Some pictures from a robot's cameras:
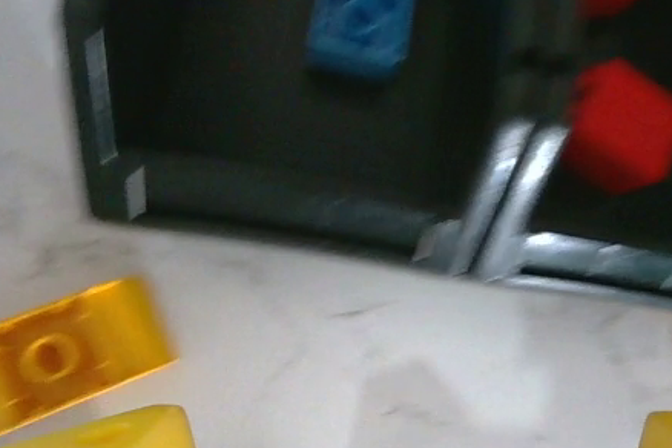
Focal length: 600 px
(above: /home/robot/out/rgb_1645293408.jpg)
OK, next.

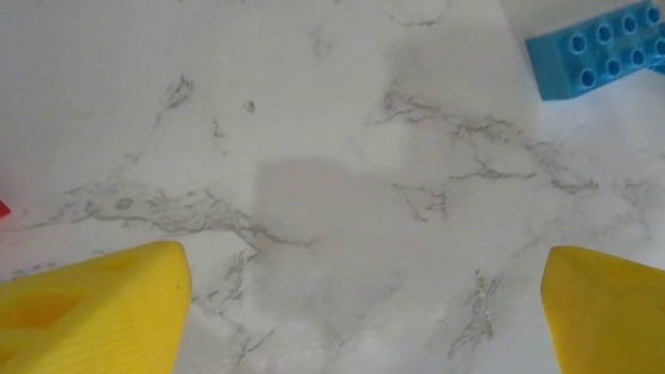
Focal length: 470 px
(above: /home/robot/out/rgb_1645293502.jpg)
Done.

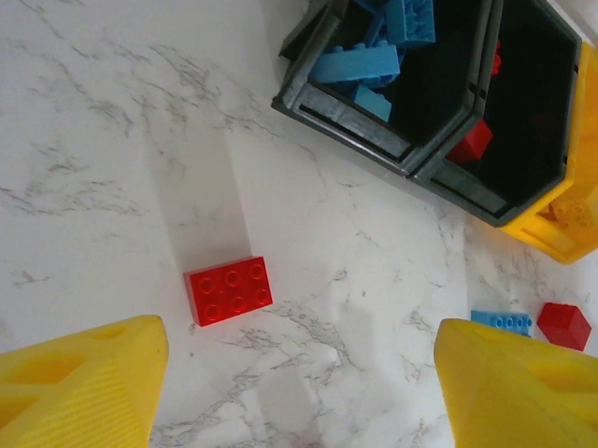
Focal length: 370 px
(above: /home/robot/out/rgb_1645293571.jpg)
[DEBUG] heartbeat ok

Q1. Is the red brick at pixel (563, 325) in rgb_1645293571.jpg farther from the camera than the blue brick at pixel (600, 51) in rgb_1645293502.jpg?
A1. yes

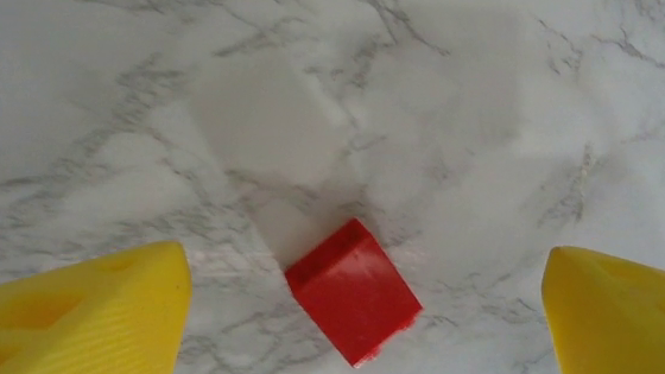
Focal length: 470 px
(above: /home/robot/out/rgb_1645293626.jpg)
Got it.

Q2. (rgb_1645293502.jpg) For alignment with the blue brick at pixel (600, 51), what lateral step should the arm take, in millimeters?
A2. right: 106 millimeters

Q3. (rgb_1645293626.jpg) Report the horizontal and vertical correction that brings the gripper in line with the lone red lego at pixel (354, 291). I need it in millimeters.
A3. left: 4 millimeters, down: 49 millimeters

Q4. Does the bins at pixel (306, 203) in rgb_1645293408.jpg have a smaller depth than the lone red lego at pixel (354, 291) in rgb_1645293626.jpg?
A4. no

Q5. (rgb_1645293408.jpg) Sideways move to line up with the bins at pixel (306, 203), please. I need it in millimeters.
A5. left: 35 millimeters

